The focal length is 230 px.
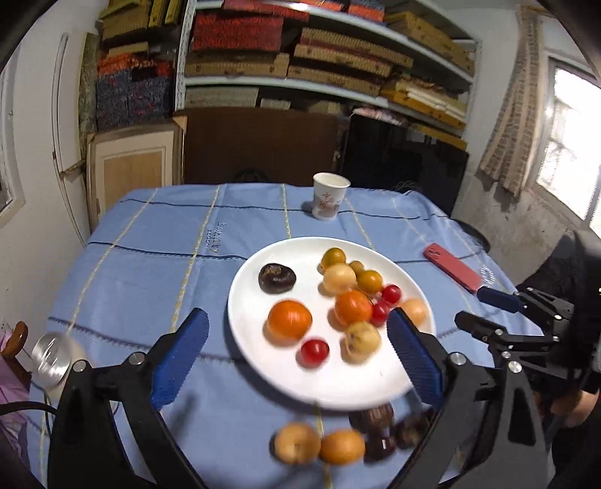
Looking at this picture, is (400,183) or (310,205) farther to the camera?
(400,183)

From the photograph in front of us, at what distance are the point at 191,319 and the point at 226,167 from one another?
1196mm

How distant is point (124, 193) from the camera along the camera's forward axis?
3.256 ft

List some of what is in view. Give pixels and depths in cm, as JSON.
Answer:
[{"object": "large orange fruit", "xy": [289, 321], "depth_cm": 22.2}, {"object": "paper cup", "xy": [329, 196], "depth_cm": 43.9}, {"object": "white plate", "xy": [263, 361], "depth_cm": 20.4}, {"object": "dark brown fruit", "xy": [277, 277], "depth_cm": 28.9}, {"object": "blue checked cloth", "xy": [150, 271], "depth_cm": 29.4}, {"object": "red phone", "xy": [453, 272], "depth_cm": 38.9}]

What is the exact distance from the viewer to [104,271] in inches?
10.34

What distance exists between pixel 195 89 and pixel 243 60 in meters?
0.299

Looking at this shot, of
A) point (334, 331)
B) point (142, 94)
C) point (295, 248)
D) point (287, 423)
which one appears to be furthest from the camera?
point (142, 94)

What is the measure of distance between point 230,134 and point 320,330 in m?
1.122

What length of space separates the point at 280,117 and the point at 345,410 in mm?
1236

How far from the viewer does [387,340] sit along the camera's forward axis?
0.256m

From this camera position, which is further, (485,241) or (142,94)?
(485,241)

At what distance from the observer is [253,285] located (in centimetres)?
28.5

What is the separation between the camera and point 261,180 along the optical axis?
48.41 inches

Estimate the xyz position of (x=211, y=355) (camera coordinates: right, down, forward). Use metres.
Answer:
(-0.093, 0.116, 0.220)

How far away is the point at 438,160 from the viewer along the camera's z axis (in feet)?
4.105

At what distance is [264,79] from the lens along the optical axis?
95.1 centimetres

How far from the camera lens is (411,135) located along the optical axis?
1.135 meters

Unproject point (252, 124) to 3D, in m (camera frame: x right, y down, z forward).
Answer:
(-0.232, -0.639, 1.065)
